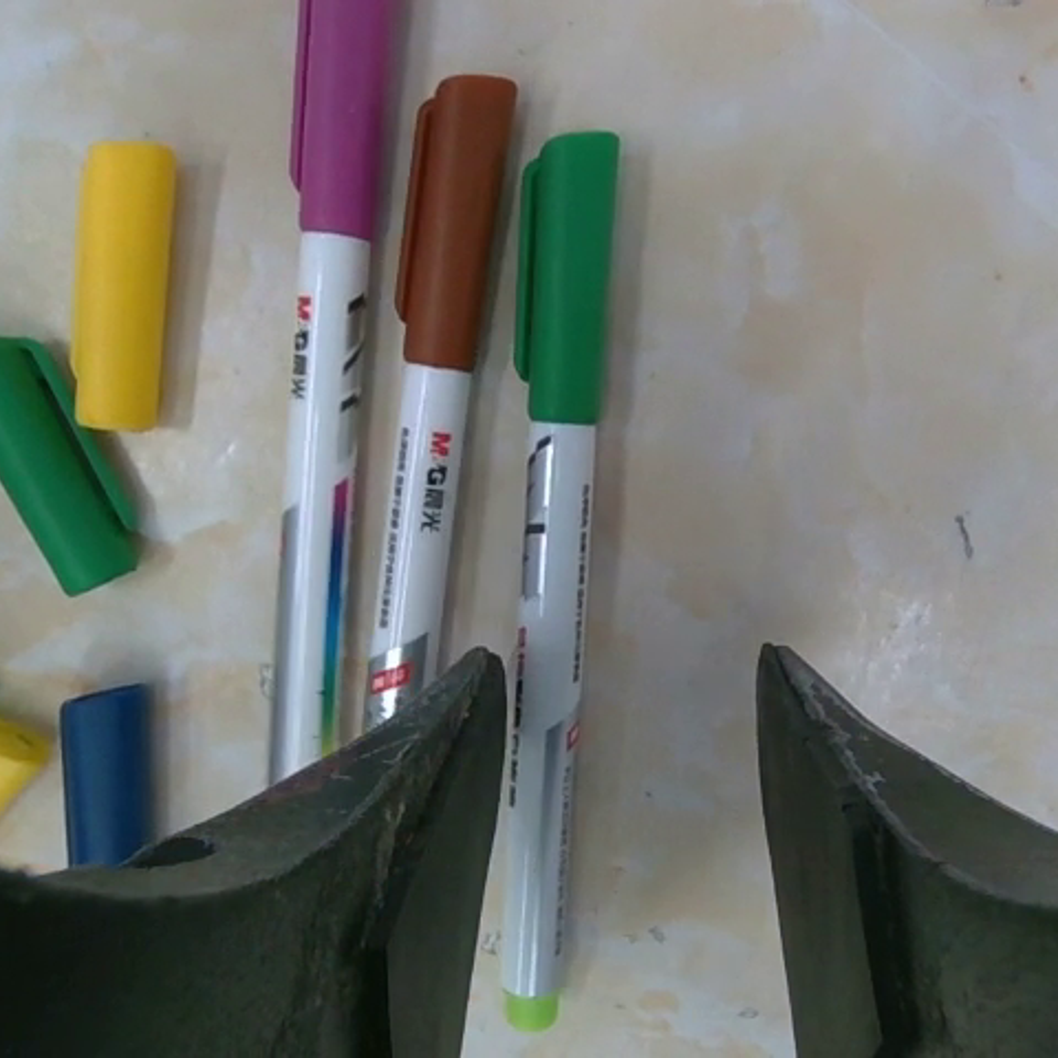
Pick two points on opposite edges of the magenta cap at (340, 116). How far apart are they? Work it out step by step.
Actual size ≈ 1.2 cm
Opposite edges: (294, 113), (382, 120)
Size in pixels = √((382 − 294)² + (120 − 113)²) = 88 px
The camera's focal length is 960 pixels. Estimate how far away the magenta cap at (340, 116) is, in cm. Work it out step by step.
Distance from the camera = focal length × actual size / size in pixels = 960 × 1.2 / 88 = 13.1 cm
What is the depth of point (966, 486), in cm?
15.3
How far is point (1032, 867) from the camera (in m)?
0.070
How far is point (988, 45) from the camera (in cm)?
14.4
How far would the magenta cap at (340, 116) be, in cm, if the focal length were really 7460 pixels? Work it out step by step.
Distance from the camera = focal length × actual size / size in pixels = 7460 × 1.2 / 88 = 101.7 cm
